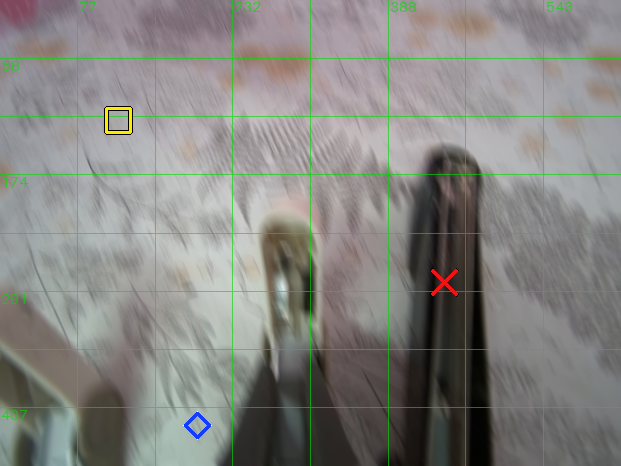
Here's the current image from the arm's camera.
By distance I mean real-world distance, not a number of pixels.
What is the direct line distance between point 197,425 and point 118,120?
0.231 m
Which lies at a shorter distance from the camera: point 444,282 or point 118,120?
point 444,282
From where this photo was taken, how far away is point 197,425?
0.116 m
